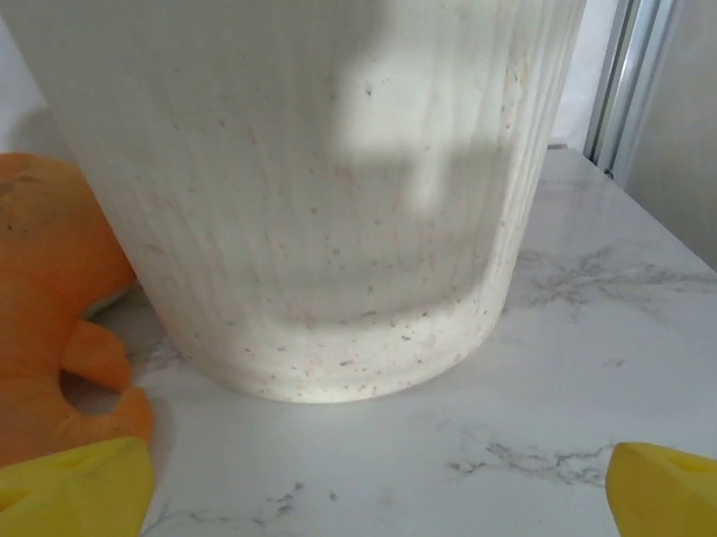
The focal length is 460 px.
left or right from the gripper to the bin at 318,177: left
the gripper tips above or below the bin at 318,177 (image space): below
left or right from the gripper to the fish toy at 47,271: left
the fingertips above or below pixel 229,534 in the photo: above
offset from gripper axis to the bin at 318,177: left by 1.9 cm / up by 4.3 cm
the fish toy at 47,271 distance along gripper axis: 13.8 cm
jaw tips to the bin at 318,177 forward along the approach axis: 7.3 cm
